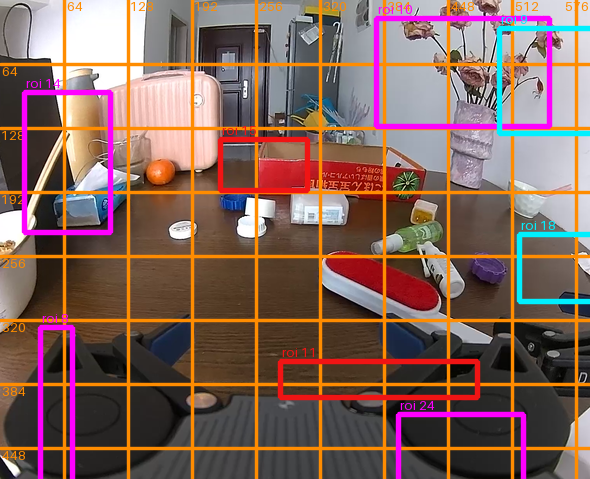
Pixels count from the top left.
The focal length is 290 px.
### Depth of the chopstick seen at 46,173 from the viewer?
About 9.7 inches.

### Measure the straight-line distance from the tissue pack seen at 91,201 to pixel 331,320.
About 15.6 inches.

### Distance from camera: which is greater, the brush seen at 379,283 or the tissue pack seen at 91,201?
The tissue pack.

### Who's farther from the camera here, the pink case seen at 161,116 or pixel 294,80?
Pixel 294,80.

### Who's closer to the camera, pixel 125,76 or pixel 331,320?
Pixel 331,320.

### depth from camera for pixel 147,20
About 75.4 inches.

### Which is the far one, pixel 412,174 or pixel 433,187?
Pixel 433,187.

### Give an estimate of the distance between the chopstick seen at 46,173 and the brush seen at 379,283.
About 15.6 inches.

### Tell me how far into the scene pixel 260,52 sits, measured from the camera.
About 155.2 inches.

